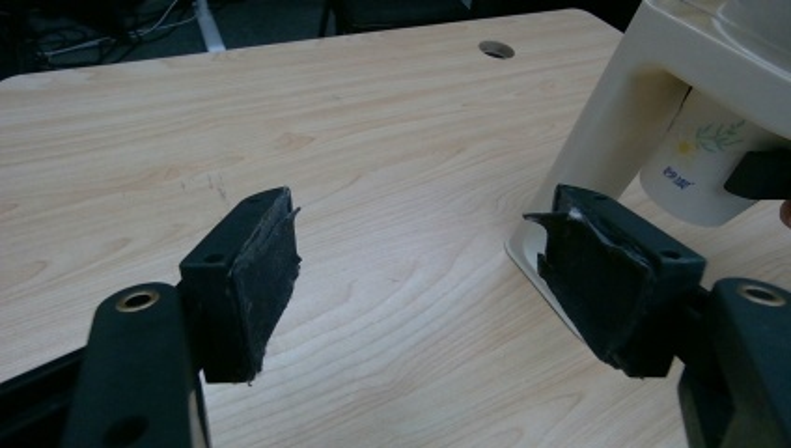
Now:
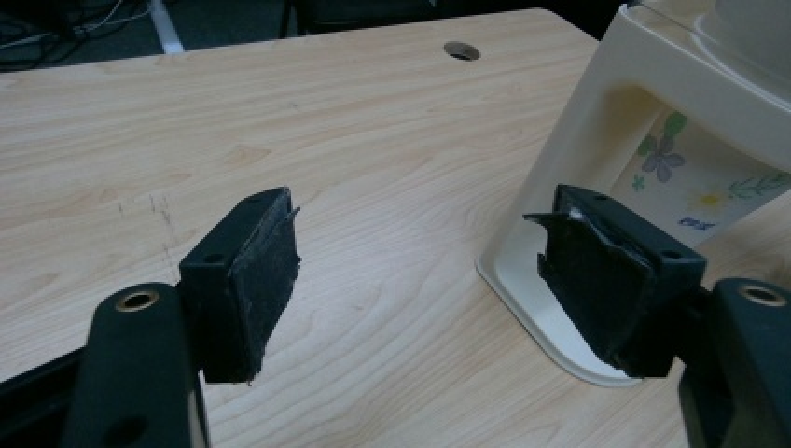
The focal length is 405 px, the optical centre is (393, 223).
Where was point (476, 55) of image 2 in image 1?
[510, 53]
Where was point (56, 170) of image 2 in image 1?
[129, 151]
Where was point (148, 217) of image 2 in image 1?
[207, 193]
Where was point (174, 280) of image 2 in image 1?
hidden
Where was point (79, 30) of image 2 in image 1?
[133, 35]
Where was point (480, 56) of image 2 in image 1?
[514, 55]
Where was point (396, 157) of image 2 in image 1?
[431, 147]
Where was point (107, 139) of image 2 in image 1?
[171, 125]
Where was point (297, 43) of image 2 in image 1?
[340, 42]
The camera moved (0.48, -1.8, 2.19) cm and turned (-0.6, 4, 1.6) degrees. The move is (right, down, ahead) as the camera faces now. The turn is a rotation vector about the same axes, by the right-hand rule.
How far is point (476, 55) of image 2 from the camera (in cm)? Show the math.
Match in image 1: (510, 53)
Lens distortion: small
With the camera's turn undone = (510, 53) rotated by (0.6, -4, -1.6) degrees = (476, 48)
Disparity in y = 48 - 55 = -7 px, too small to triangulate
Depth: about 52.8 cm
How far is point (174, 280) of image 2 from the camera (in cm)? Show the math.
Match in image 1: hidden, so can't triangulate
Depth: about 26.0 cm
